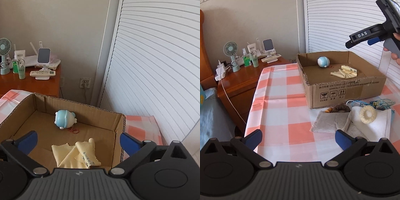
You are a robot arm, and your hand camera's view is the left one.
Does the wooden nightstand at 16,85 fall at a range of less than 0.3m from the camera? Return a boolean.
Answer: False
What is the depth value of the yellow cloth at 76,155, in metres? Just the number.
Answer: 0.255
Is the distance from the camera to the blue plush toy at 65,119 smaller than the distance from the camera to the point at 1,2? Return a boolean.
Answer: True
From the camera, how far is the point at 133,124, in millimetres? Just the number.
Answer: 403
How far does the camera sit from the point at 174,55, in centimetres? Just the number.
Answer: 35.5
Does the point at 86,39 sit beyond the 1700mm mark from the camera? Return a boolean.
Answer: False
